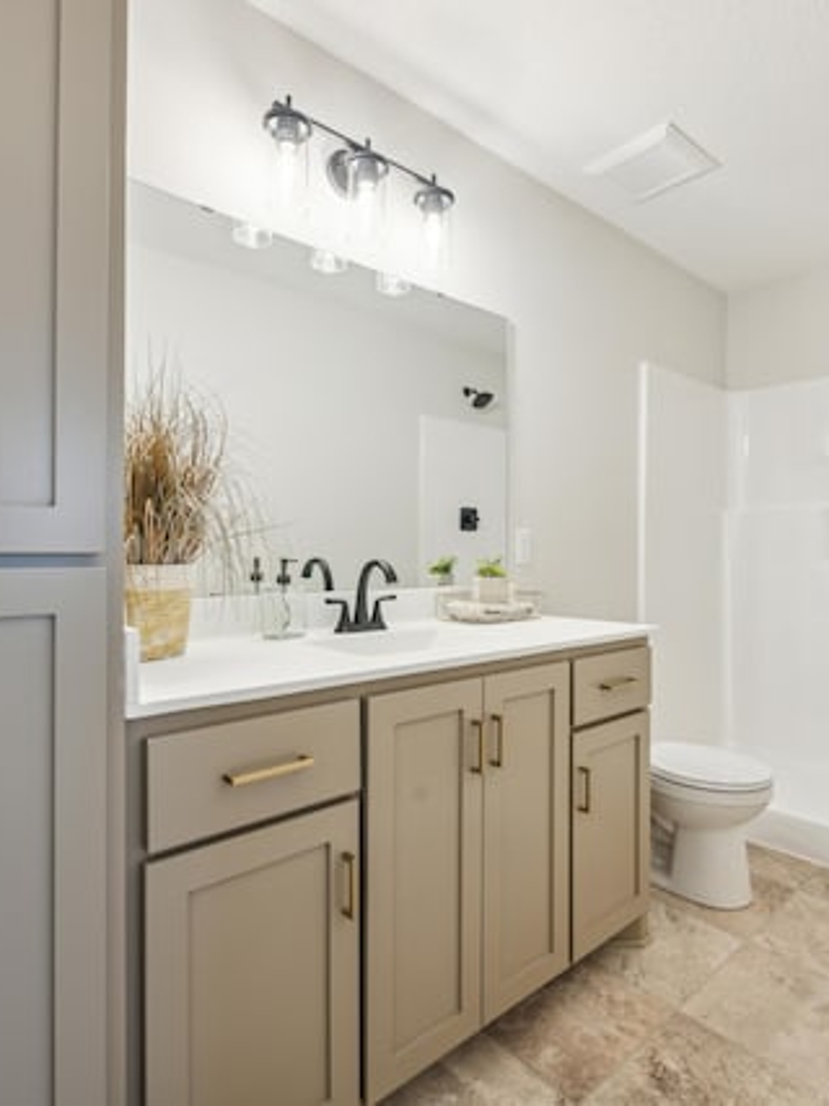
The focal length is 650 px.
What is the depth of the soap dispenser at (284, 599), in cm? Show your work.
Edge pixels: (279, 558), (284, 639)
Actual size ≈ 20.3 cm
Size in pixels = √((284 − 279)² + (639 − 558)²) = 81 px
Depth = focal length × actual size / size in pixels = 650 × 20.3 / 81 = 162.9 cm
